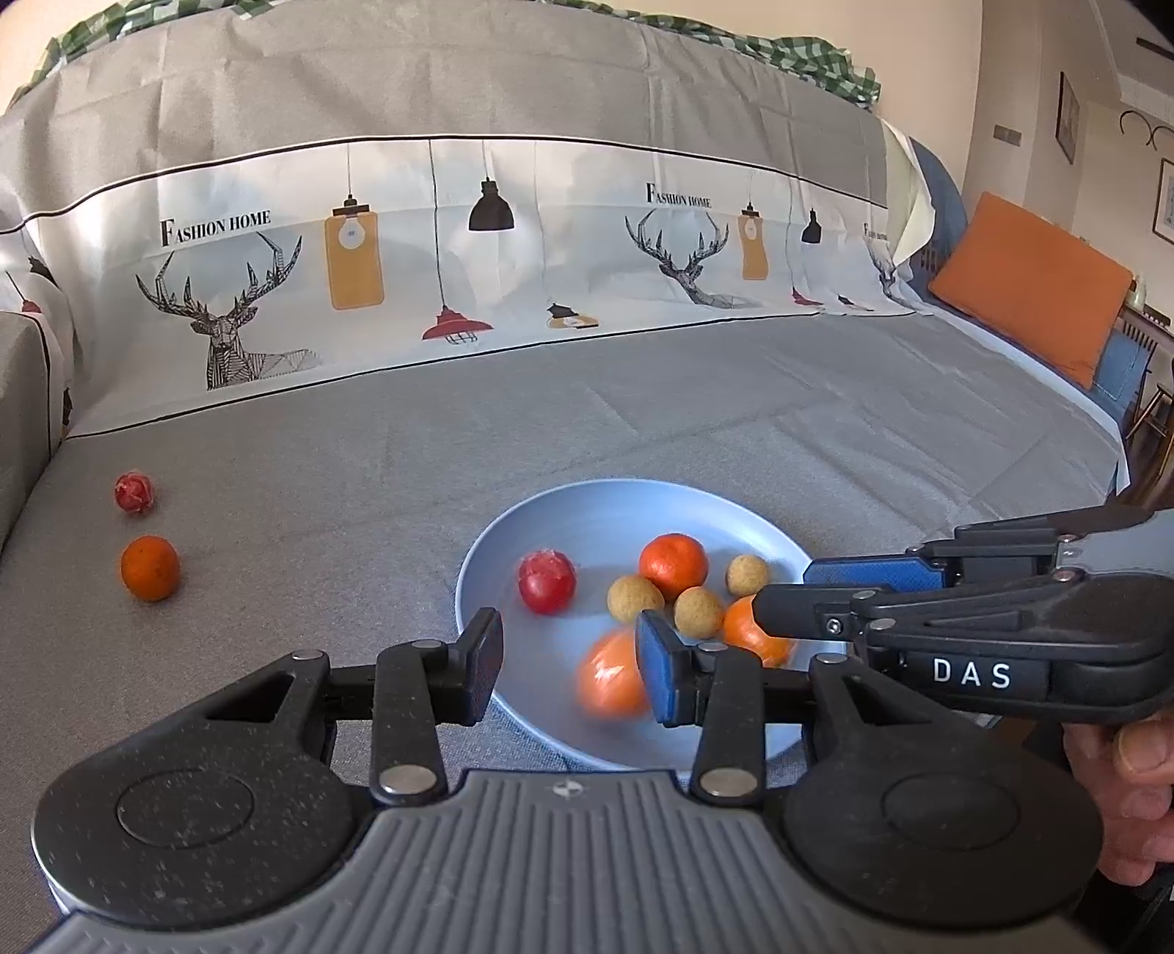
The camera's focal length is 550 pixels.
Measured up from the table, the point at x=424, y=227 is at 4 inches.
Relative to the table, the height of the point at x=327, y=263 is 3 inches.
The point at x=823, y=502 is 0 inches above the table.
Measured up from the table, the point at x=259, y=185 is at 7 inches.
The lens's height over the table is 9 inches.
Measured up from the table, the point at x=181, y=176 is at 8 inches.
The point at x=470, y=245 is 3 inches above the table.
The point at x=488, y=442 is 0 inches above the table.
